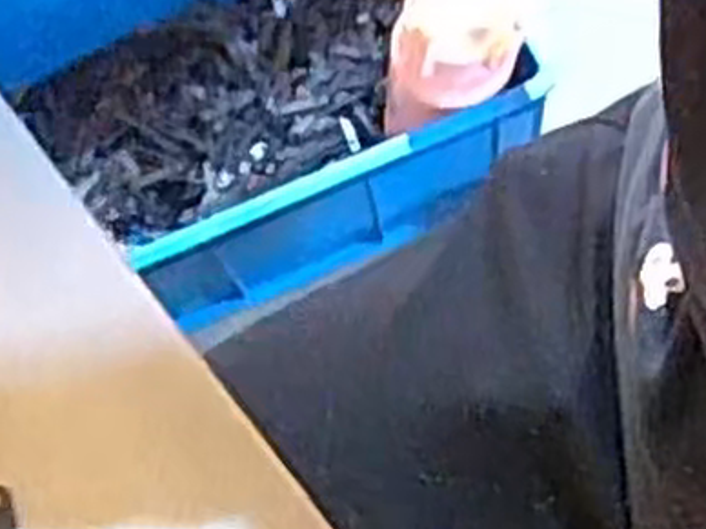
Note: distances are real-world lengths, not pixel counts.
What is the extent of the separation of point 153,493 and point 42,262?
0.06 meters

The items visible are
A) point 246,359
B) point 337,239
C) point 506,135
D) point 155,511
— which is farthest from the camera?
point 337,239

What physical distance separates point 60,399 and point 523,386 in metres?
0.20

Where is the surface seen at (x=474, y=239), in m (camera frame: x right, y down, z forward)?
(0.046, -0.010, 0.508)

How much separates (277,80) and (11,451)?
2.985 feet

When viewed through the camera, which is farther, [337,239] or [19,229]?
[337,239]

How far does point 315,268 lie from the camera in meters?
1.18

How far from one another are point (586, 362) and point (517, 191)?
7.5 centimetres

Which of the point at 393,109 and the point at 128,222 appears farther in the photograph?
the point at 128,222

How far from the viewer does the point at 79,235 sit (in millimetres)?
327

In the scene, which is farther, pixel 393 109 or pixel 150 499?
pixel 393 109

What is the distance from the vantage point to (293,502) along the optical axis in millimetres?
306

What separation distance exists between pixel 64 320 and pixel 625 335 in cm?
18.6

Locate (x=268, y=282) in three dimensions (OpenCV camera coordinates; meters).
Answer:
(-0.073, 0.015, 1.166)

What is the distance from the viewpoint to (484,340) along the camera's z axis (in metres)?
0.48

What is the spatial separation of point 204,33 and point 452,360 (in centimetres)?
81.9

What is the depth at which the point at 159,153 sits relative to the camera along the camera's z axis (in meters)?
1.17

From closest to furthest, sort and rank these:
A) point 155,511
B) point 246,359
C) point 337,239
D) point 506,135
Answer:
point 155,511, point 246,359, point 506,135, point 337,239

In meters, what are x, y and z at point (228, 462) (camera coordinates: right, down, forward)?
(-0.028, 0.045, 0.310)

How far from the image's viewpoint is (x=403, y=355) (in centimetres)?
48.6

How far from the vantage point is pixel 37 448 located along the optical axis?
317 millimetres

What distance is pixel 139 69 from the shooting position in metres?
1.25

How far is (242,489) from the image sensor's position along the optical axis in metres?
0.31
